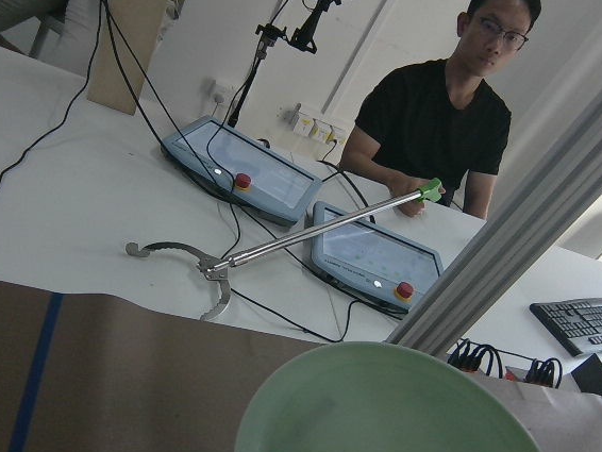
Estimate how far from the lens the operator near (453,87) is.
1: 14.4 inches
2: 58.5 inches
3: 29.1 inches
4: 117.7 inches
2
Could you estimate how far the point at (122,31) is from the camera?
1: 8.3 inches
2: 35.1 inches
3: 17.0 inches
2
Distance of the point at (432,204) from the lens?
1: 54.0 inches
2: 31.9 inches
1
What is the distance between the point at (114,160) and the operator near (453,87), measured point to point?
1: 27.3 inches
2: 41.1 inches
2
